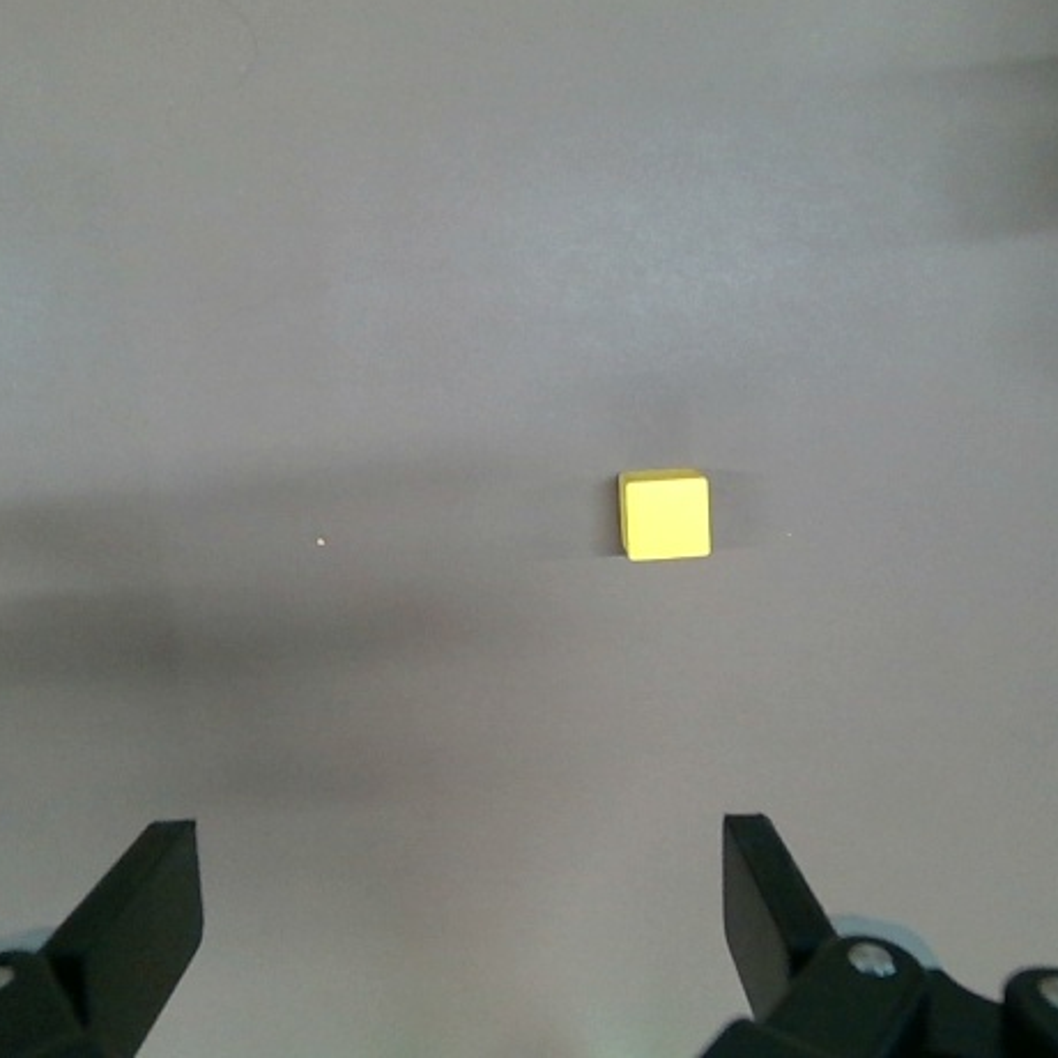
The camera is separated from the yellow block at [665, 504] by 54.3 cm.
The physical width of the yellow block at [665, 504] comes out to 5.2 cm.
